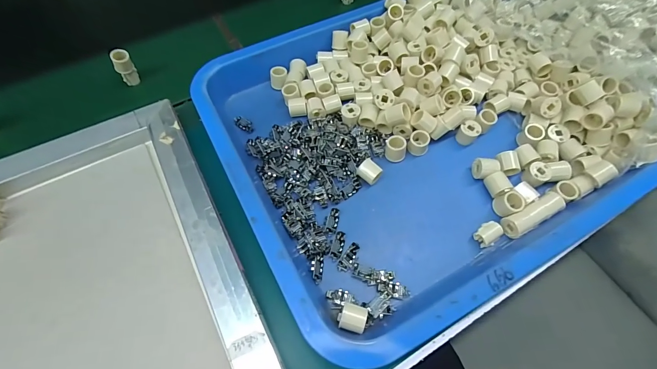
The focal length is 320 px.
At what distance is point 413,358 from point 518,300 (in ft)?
3.533

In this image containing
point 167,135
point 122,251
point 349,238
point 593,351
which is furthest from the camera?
point 593,351

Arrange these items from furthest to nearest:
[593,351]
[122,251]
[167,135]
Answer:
[593,351] > [122,251] > [167,135]

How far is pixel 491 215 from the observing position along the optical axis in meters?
0.301

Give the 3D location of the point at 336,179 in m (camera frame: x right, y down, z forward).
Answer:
(0.007, -0.005, 0.314)

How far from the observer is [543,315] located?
3.484 ft

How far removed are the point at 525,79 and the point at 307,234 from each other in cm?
30.2

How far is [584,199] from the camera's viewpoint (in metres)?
0.296

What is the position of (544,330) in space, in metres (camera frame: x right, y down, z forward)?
(0.704, 0.476, 1.058)

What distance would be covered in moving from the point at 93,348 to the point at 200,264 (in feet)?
0.651

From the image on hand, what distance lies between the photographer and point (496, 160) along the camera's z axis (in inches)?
12.17

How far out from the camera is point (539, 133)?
0.330 m

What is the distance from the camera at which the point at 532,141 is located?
0.326 metres

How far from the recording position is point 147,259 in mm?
391

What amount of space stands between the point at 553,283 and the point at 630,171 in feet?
3.112

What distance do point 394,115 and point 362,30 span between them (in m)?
0.136

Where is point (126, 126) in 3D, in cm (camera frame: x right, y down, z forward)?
(-21.1, -6.1, 33.9)

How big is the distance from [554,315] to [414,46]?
109.5 centimetres

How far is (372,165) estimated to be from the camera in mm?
307

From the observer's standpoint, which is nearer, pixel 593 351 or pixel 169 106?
pixel 169 106

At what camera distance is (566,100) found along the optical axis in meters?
0.327

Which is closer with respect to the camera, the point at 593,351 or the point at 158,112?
the point at 158,112

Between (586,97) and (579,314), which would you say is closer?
(586,97)
